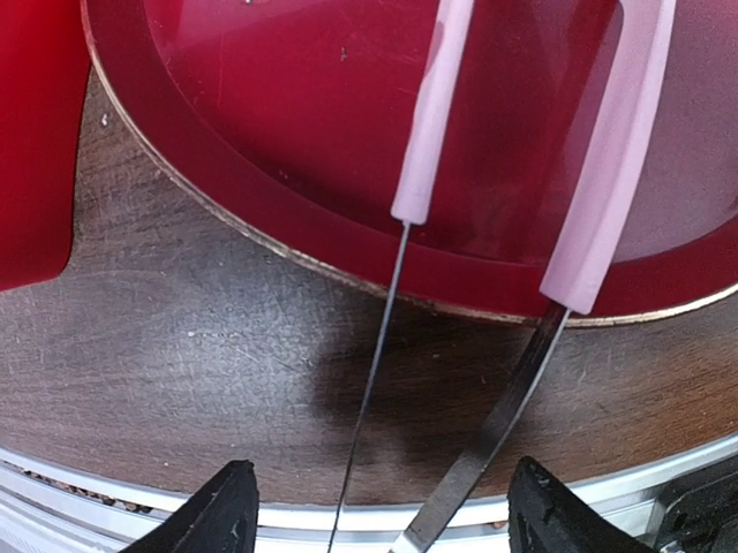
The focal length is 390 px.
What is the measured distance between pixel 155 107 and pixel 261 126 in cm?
3.2

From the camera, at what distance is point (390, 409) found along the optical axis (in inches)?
4.64

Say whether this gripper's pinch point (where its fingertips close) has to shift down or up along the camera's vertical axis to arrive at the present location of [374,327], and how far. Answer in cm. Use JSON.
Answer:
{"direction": "up", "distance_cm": 3.9}

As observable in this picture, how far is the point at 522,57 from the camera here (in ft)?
0.30

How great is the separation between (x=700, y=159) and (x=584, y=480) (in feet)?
0.38

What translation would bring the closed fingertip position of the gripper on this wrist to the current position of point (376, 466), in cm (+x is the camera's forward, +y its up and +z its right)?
(3.0, -1.1, -0.1)

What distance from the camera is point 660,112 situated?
0.09m

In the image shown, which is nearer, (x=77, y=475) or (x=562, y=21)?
(x=562, y=21)

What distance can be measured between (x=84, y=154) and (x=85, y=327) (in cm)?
6.9

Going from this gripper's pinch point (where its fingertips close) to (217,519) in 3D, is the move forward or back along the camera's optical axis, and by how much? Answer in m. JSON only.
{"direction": "back", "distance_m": 0.023}

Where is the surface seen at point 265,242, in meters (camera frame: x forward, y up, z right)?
(0.085, 0.007, -0.024)

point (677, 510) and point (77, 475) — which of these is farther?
point (77, 475)

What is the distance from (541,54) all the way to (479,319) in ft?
0.25

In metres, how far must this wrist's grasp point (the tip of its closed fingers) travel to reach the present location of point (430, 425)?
0.03

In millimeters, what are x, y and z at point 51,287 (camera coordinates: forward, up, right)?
(129, -6, -141)

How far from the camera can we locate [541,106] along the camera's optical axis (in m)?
0.10

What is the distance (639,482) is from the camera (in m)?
0.11

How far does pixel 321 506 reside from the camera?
12.8 cm

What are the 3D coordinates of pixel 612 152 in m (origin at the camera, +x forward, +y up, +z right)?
(0.065, 0.024, 0.047)

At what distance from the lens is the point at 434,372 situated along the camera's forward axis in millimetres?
114

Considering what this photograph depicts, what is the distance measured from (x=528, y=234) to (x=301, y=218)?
6.0cm

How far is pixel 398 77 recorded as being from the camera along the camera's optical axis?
0.321 feet

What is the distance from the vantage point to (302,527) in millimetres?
132

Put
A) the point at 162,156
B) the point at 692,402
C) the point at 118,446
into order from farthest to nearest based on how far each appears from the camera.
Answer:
the point at 118,446 → the point at 692,402 → the point at 162,156

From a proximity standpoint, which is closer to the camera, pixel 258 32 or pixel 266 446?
pixel 258 32

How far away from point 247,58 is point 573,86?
9.6 centimetres

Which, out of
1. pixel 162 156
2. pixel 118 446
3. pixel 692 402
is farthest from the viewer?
pixel 118 446
